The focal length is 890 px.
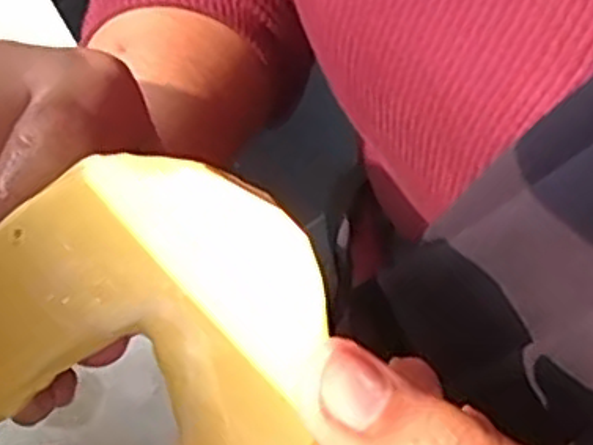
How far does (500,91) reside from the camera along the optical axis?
200mm

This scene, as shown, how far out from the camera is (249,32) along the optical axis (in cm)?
29.3

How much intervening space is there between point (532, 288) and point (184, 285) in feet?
0.28

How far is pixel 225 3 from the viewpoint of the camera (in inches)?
11.34

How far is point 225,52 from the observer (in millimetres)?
280

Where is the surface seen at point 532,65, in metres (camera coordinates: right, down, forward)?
(0.049, -0.032, 0.193)

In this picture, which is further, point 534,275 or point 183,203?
point 534,275

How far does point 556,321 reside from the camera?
0.19 meters

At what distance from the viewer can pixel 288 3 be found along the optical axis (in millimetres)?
302

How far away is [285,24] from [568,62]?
135mm

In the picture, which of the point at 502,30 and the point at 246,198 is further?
the point at 502,30

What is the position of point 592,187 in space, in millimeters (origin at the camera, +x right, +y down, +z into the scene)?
(54, -6, 166)

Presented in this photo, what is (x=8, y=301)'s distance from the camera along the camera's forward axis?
136mm

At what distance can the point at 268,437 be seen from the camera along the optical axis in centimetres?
13.4

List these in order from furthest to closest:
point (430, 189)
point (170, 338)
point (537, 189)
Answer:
1. point (430, 189)
2. point (537, 189)
3. point (170, 338)

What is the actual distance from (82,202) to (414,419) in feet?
0.20

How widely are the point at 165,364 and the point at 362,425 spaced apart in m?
0.04

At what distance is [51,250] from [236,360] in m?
0.03

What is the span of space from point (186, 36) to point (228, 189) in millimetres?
142

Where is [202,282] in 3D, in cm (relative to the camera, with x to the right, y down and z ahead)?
(-1.5, 0.9, 13.7)

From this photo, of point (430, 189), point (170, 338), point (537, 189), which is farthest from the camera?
point (430, 189)

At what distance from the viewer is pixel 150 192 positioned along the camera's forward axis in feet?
0.46
